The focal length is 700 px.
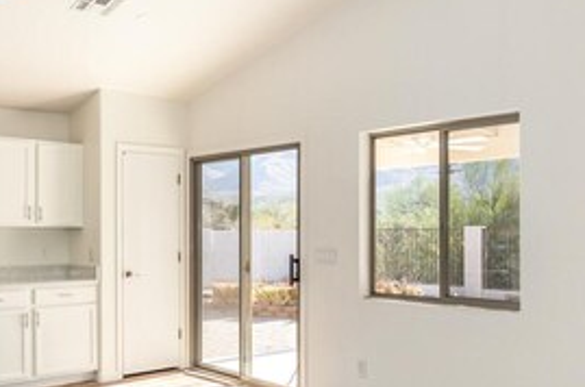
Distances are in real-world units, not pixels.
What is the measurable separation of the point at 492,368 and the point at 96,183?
349 centimetres

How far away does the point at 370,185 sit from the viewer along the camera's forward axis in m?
4.97

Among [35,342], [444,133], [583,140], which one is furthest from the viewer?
[35,342]

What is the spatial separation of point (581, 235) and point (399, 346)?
141 centimetres

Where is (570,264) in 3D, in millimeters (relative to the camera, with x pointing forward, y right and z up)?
(3851, 1473, -384)

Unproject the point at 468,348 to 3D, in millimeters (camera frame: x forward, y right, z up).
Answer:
(4270, 1049, -942)

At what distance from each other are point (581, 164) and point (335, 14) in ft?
6.83

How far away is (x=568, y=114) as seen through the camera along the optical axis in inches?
153

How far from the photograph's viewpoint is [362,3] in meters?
4.92

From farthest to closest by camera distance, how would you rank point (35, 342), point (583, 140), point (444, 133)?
point (35, 342)
point (444, 133)
point (583, 140)

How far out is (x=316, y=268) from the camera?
17.1ft

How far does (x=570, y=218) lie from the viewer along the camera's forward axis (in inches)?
152

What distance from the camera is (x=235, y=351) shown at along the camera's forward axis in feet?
19.8

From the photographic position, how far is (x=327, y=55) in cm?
514

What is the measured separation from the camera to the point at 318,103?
519 centimetres

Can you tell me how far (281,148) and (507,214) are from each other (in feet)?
6.40

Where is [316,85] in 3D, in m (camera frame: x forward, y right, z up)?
(5.21, 0.16, 0.78)

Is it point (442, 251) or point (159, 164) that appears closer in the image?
point (442, 251)

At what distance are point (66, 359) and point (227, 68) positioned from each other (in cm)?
275

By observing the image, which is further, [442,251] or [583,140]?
[442,251]

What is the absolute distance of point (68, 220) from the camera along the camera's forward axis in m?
5.98

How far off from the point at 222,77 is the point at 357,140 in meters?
1.61

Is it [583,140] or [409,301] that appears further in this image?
[409,301]
